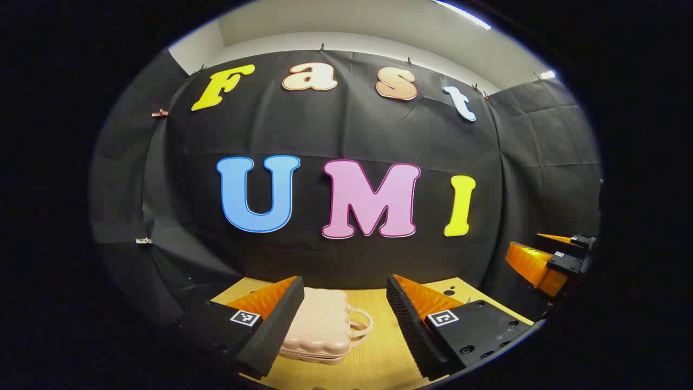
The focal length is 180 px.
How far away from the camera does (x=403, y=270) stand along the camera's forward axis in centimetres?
66.2

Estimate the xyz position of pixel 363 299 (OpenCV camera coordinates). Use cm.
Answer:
(7.2, 49.2, 61.9)

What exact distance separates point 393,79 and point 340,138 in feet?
1.55

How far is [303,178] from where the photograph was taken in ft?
1.95

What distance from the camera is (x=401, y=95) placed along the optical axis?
2.057ft

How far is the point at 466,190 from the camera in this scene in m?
0.65

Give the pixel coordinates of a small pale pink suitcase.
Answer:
(319, 328)

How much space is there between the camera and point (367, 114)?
61.4 centimetres

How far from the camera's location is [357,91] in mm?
613

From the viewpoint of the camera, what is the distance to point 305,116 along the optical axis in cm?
59.7

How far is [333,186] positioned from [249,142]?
389mm

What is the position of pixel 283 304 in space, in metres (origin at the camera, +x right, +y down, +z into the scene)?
(-0.039, 0.077, 0.085)

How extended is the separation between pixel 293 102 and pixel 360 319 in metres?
1.00

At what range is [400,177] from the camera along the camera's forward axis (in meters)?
0.61

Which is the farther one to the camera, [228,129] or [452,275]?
[452,275]

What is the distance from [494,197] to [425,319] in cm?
95.0

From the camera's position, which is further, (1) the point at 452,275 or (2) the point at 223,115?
(1) the point at 452,275

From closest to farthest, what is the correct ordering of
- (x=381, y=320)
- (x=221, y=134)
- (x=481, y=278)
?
(x=381, y=320) < (x=221, y=134) < (x=481, y=278)

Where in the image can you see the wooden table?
(378, 352)
